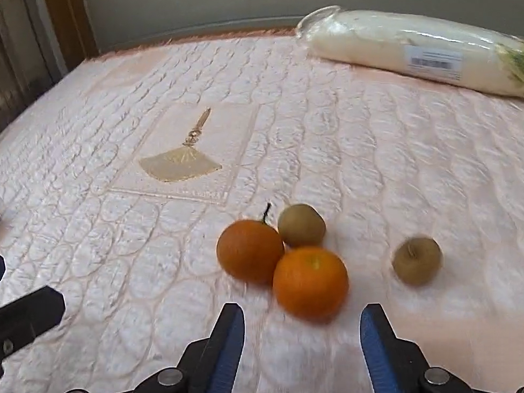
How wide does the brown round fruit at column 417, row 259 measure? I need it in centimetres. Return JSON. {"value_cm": 2.5}
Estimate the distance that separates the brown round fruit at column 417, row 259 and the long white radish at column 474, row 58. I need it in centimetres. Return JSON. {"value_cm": 24.4}
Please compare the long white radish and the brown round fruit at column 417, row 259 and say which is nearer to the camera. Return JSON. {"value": "brown round fruit"}
